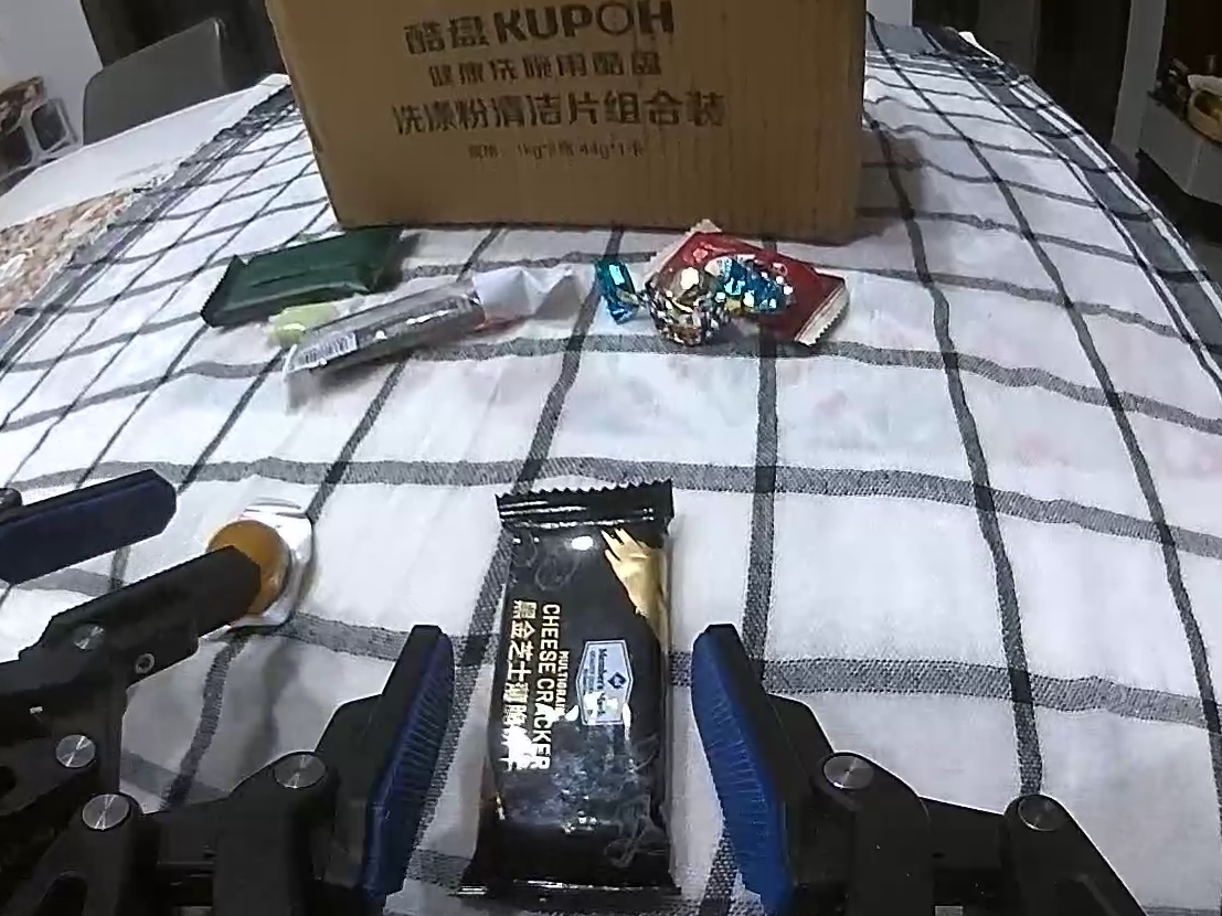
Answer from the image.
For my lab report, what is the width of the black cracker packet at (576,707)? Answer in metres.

I'd say 0.035 m.

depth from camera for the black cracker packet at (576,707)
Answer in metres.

0.127 m or so.

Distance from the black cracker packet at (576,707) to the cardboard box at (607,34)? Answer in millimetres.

It's about 208 mm.

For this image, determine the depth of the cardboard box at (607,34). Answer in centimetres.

Approximately 20.1 cm.

